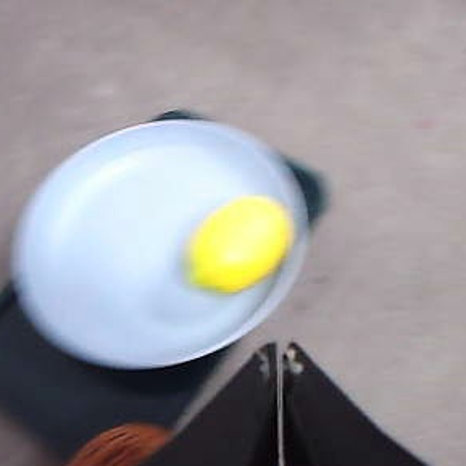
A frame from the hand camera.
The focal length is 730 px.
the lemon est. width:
56 mm
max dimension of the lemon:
85 mm
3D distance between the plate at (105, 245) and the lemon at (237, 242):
121 mm
